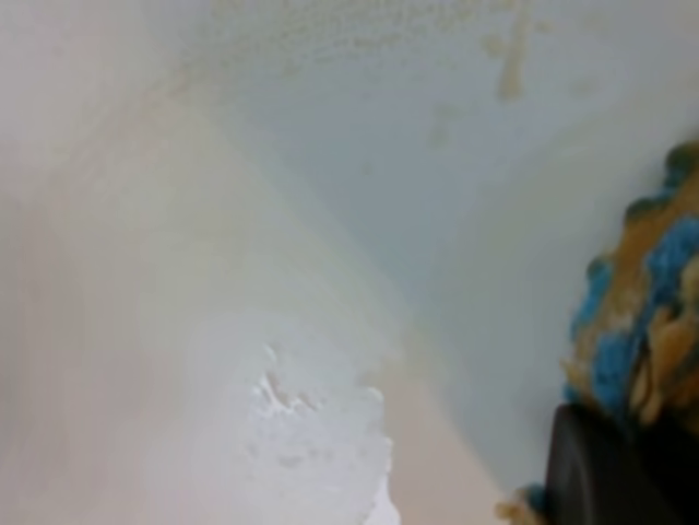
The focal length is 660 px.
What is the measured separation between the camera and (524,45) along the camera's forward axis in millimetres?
115

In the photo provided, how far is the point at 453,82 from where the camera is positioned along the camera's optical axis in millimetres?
122

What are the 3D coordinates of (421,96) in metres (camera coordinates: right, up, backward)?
(0.016, 0.035, -0.125)

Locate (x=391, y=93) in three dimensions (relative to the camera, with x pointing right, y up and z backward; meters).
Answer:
(0.010, 0.036, -0.128)

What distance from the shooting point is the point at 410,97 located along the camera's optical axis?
0.415 feet

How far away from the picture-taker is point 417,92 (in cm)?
12.5

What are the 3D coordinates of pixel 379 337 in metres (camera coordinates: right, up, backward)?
(0.009, -0.012, -0.145)

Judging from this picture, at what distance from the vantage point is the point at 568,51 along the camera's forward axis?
11.2cm

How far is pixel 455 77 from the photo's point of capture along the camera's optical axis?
12.2 centimetres

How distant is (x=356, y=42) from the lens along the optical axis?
0.13 metres

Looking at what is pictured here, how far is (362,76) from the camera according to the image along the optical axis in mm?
130

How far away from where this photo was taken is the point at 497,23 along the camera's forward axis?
4.57 inches
